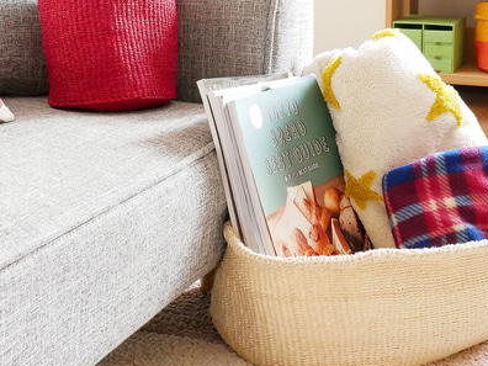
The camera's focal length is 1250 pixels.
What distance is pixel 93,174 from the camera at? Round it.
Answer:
5 feet
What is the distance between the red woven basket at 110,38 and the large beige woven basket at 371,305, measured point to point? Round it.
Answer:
2 feet
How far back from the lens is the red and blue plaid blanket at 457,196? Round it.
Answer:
6 feet
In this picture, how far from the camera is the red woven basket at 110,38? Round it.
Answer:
6 feet
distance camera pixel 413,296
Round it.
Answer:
6 feet
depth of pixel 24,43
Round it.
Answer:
7 feet
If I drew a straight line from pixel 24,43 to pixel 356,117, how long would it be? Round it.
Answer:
2 feet
